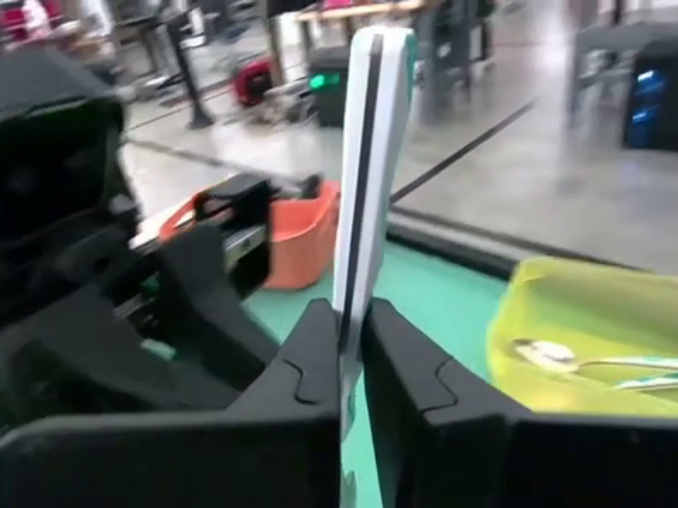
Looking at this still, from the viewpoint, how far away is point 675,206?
2.187m

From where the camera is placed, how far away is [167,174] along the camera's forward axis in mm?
3721

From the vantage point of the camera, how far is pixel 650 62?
2533mm

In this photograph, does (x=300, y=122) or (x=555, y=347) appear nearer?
(x=555, y=347)

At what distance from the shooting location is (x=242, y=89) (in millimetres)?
4737

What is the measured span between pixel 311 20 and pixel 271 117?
0.985 m

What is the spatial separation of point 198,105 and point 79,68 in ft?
15.970

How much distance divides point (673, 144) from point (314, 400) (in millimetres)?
3205

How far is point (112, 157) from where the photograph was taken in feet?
0.500

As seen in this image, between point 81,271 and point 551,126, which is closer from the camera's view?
point 81,271

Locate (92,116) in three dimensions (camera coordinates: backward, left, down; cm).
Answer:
(-13.7, 7.7, -4.3)

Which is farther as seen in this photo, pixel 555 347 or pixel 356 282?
pixel 555 347

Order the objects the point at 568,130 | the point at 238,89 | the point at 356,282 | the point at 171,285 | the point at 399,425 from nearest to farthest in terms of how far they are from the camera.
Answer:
the point at 399,425 < the point at 356,282 < the point at 171,285 < the point at 568,130 < the point at 238,89

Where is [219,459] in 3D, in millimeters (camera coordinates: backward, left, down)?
(-35, 9, 16)

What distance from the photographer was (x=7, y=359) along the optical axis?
115 millimetres

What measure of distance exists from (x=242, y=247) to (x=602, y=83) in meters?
3.778

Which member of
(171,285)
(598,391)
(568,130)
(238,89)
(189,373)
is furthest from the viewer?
(238,89)

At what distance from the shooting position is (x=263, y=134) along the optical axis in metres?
4.174

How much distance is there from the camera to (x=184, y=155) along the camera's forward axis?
4046mm

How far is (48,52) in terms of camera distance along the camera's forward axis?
14.0cm

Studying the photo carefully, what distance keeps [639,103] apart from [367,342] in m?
3.150

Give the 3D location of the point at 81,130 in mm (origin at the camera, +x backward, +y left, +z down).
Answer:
(-137, 80, -39)

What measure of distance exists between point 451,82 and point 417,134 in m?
0.819
